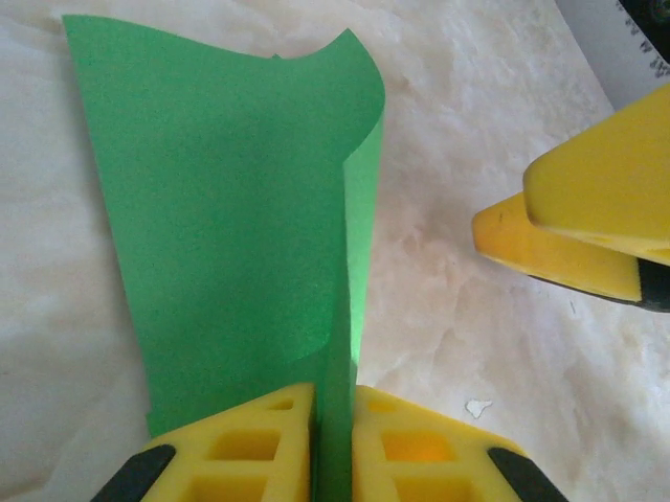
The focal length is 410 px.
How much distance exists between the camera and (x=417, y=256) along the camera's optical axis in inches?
6.57

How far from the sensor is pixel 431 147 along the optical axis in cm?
20.2

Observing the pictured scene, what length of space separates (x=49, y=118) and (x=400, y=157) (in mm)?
131

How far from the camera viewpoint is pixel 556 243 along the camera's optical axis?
0.495 feet

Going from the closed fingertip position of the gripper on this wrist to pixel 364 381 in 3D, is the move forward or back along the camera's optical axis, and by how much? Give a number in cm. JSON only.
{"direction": "forward", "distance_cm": 3.6}

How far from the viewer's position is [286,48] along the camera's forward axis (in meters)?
0.164

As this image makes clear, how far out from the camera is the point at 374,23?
0.212 metres

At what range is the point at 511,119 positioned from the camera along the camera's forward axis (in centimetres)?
27.3

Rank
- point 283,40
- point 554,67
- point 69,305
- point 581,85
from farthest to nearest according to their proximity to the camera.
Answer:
point 581,85 > point 554,67 > point 283,40 > point 69,305

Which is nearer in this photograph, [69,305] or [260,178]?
[69,305]

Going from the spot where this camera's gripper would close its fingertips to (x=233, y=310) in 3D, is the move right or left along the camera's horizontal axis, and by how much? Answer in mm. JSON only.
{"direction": "left", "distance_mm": 26}

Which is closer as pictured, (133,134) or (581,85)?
(133,134)

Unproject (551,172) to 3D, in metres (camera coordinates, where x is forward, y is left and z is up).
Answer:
(0.087, -0.048, 0.018)

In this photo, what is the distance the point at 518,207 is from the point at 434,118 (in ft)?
0.268

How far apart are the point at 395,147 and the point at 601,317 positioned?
174 mm

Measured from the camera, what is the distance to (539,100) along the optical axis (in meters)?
0.320

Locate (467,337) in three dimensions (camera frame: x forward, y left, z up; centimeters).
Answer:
(16.8, -5.7, -3.4)

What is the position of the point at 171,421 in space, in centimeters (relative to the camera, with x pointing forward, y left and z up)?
(9.3, 3.6, -3.8)

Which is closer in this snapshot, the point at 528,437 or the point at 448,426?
the point at 448,426

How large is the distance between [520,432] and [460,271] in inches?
2.75

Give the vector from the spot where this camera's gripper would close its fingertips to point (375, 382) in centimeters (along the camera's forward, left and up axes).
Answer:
(3.9, -1.4, -0.7)

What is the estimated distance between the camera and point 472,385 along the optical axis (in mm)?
159

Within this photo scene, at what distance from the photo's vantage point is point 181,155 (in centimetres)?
11.5

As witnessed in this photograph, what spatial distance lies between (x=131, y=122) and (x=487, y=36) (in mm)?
286

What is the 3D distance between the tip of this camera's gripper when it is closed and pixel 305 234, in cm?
5.3

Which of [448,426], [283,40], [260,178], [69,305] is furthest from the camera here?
[283,40]

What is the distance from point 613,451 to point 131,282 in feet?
0.773
